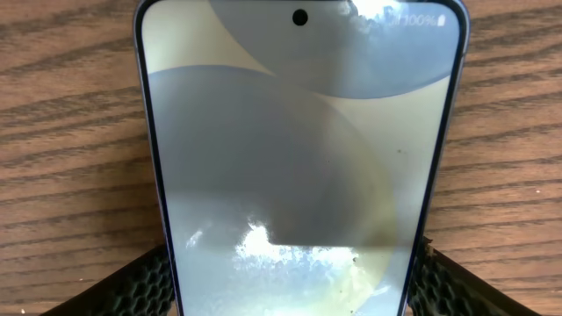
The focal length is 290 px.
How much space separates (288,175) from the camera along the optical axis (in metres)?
0.076

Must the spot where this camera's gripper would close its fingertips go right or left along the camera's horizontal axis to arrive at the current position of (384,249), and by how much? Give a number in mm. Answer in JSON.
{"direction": "right", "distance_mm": 31}

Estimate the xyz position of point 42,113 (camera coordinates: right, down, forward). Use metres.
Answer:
(-0.066, -0.012, 0.078)

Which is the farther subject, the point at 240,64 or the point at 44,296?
the point at 44,296

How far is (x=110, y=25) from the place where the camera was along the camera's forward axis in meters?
0.070

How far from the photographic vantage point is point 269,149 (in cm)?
7.3

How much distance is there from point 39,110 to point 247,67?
0.198 feet

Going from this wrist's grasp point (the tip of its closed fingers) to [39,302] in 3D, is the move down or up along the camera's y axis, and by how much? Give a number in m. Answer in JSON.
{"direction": "down", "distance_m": 0.019}

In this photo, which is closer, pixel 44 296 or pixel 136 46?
pixel 136 46

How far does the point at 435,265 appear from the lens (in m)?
0.078

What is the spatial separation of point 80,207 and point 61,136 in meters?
0.023

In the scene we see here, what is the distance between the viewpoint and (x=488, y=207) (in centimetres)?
8.9

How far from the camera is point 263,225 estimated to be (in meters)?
0.081

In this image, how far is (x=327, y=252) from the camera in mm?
85

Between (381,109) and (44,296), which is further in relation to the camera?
(44,296)

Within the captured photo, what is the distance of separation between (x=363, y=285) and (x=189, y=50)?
8.3 cm

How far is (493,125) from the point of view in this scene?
79 mm

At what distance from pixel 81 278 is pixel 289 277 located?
0.243 ft

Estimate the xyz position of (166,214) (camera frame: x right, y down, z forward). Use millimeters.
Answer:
(-33, 16, 80)

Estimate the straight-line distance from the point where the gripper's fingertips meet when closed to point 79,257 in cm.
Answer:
6.8

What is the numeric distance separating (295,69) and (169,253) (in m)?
0.064

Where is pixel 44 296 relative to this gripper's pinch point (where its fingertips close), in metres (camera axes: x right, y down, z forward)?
(-0.085, 0.016, 0.007)

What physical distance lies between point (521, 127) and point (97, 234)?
0.133 meters

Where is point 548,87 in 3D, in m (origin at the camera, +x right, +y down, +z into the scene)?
(0.071, -0.019, 0.075)

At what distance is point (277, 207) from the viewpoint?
0.079 meters
